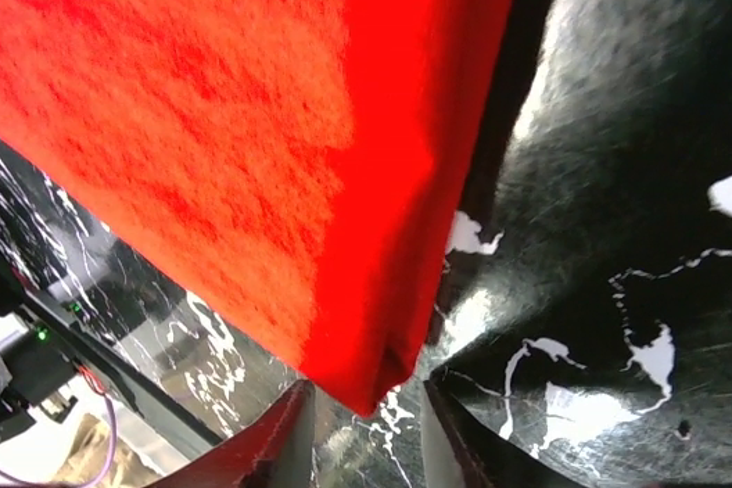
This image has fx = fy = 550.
How far to go forward till I'm level with the red t-shirt at (201, 149), in metres?

0.020

Looking at the image, is the red t-shirt at (201, 149) situated on the gripper's left or right?

left

